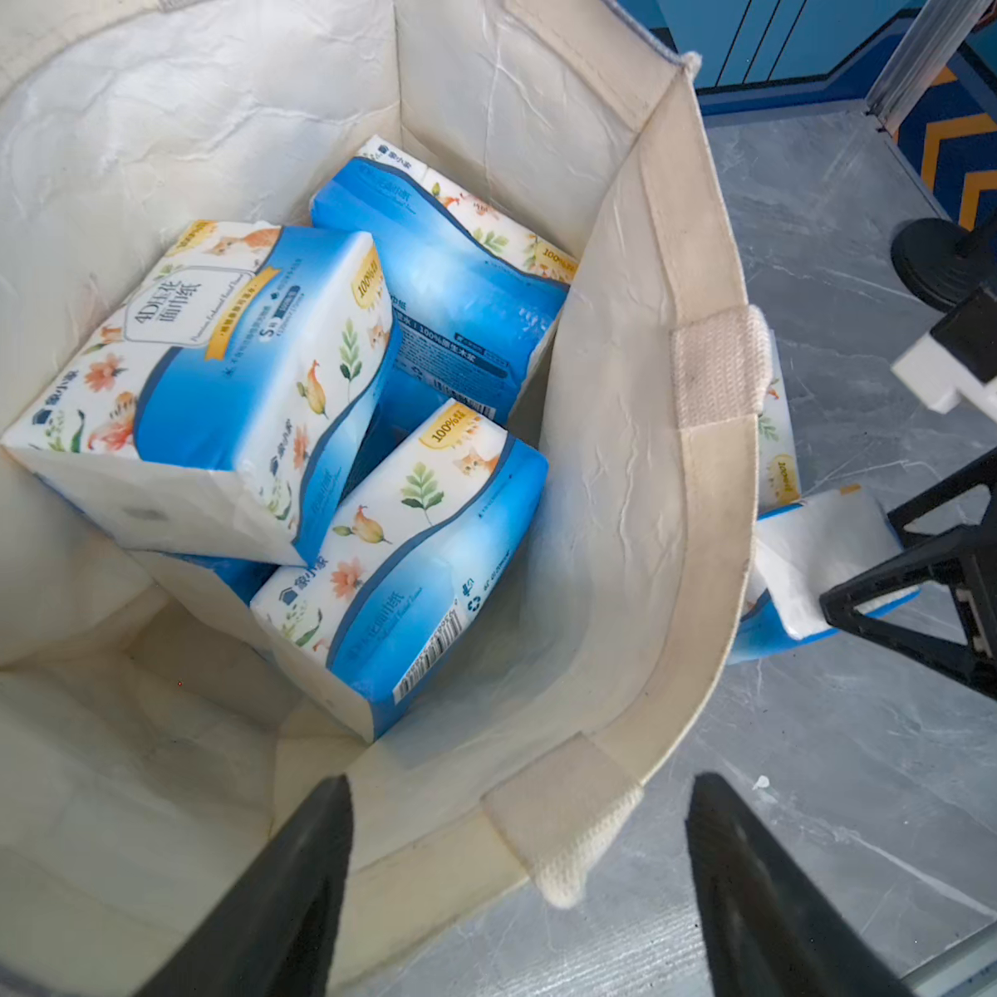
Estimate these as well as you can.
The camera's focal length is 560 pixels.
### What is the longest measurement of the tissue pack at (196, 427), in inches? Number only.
6.2

